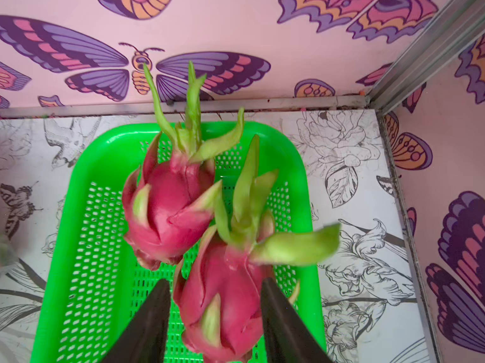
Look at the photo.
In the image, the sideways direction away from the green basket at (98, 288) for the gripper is right.
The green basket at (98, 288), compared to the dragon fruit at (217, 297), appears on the left side in the image.
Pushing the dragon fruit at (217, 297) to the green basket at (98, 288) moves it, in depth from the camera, farther
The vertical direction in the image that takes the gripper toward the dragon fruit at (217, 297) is down.
